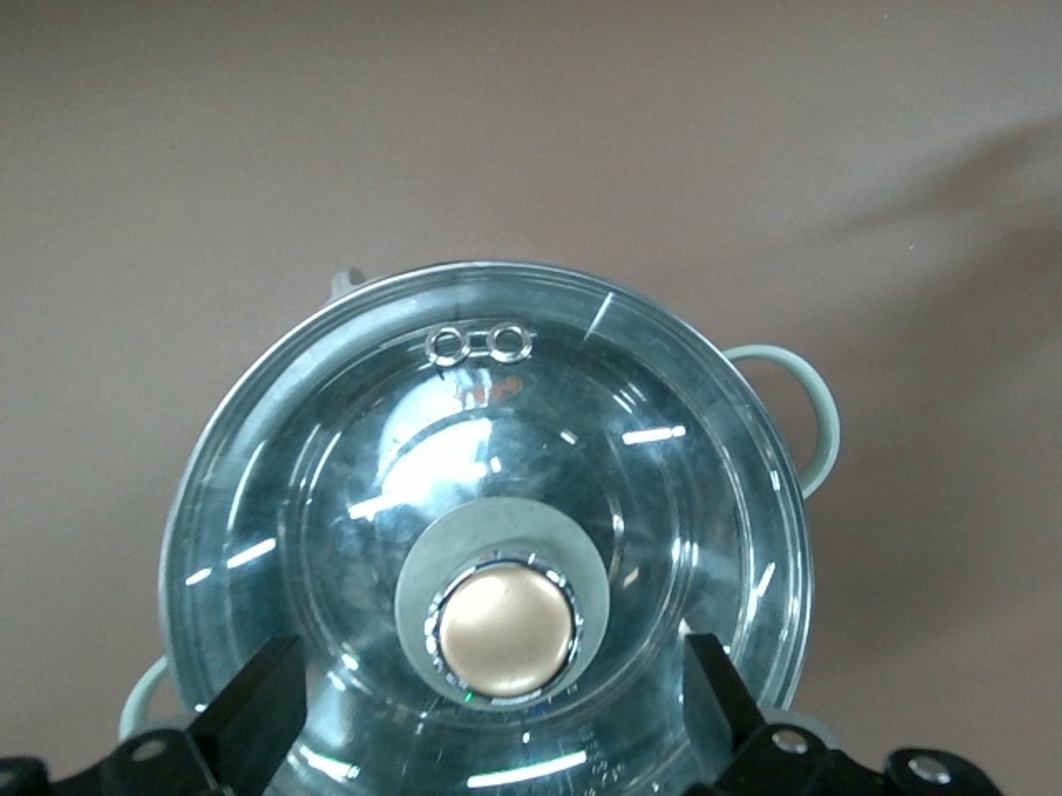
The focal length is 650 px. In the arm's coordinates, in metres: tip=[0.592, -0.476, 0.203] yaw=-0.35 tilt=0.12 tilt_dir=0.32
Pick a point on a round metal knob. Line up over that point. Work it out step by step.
Round metal knob: pixel (506, 630)
Where the gripper would land: (494, 627)
Offset right in the image ≈ 0.004 m
Offset up in the image ≈ -0.001 m
Image right, in the arm's axes = (cos(yaw), sin(yaw)) = (cos(-0.35), sin(-0.35)) = (0.939, -0.343)
Image up, in the arm's axes = (-sin(yaw), cos(yaw)) = (0.343, 0.939)
Move = offset right × image right + offset up × image up = 0.004 × (0.939, -0.343) + (-0.001) × (0.343, 0.939) = (0.003, -0.002) m
New position = tip + move = (0.592, -0.476) + (0.003, -0.002) = (0.595, -0.478) m
Length of the move = √(0.003² + (-0.002)²) = 0.004 m
Lined up before the move (within 0.02 m)? 0.004 < 0.02, so yes
